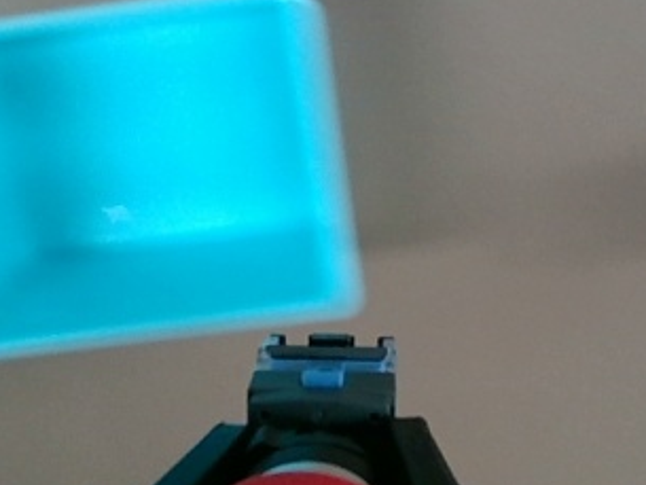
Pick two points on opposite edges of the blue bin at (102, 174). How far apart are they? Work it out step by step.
Real size: about 12.8 cm
Edge pixels: (73, 11), (120, 342)
Apparent size = sqrt((120 - 73)^2 + (342 - 11)^2) = 334 px
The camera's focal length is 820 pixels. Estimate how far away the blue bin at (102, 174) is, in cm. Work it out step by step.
Depth = focal length * real size / apparent size = 820 * 12.8 / 334 = 31.4 cm
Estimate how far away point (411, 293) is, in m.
0.346
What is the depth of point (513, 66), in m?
0.324
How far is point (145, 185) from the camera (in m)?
0.334
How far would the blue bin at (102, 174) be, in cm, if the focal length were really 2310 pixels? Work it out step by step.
Depth = focal length * real size / apparent size = 2310 * 12.8 / 334 = 88.5 cm
